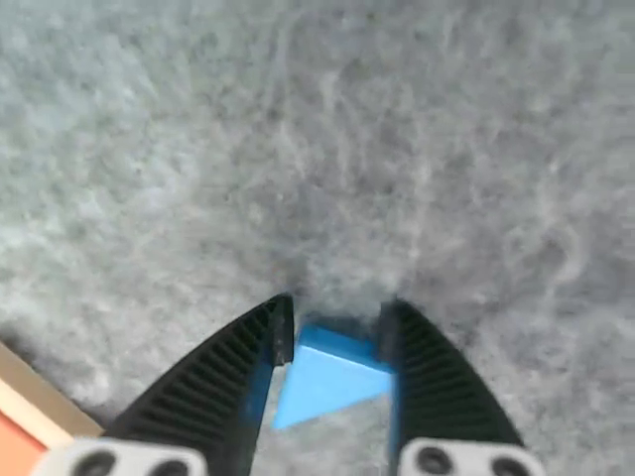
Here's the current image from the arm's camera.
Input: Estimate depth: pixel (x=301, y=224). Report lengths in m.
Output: 0.109 meters
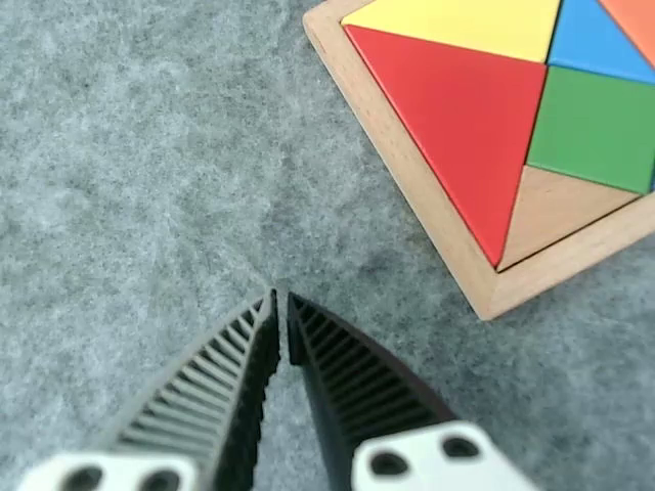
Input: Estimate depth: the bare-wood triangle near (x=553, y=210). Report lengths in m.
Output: 0.142 meters
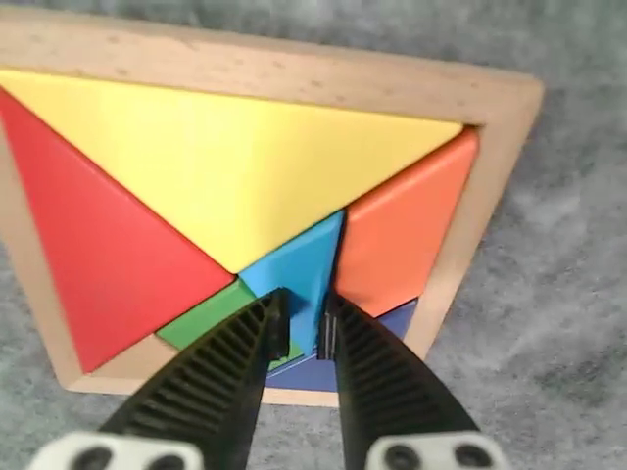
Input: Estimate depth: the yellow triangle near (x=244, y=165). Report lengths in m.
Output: 0.100 meters
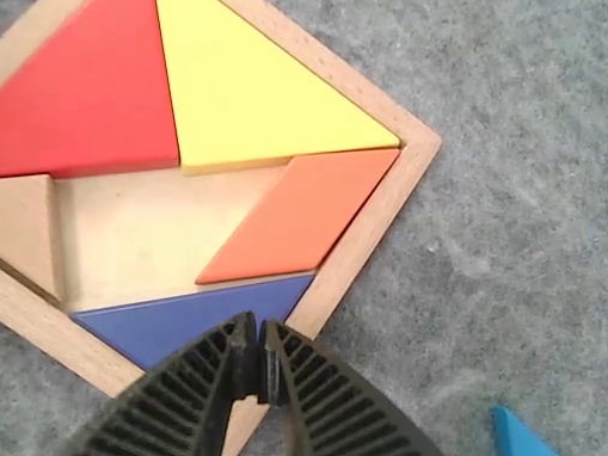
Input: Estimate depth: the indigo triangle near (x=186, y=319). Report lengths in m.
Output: 0.150 meters
